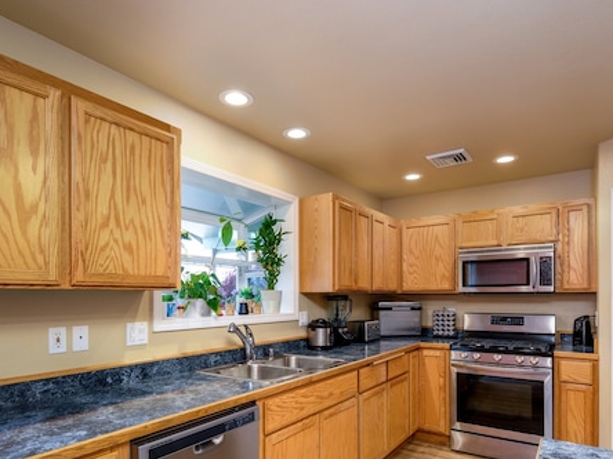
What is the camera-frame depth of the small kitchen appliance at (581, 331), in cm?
345.1
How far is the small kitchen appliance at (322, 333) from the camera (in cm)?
320.3
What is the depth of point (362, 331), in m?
3.668
